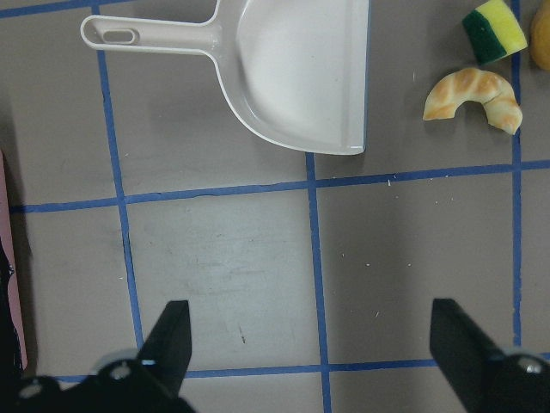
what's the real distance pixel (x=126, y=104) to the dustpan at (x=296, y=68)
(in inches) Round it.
distance from pixel (x=126, y=104) to the dustpan at (x=296, y=68) is roughly 8 in
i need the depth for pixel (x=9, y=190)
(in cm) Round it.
The distance between the lens and pixel (x=9, y=190) is 51 cm.
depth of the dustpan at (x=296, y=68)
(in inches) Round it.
Measured from the camera, the dustpan at (x=296, y=68) is 18 in away.
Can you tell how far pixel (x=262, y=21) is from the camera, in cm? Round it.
The camera is separated from pixel (x=262, y=21) by 46 cm.
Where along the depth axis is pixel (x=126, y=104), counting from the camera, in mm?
The camera sees pixel (x=126, y=104) at a depth of 483 mm.
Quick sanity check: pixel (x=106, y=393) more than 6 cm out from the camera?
yes
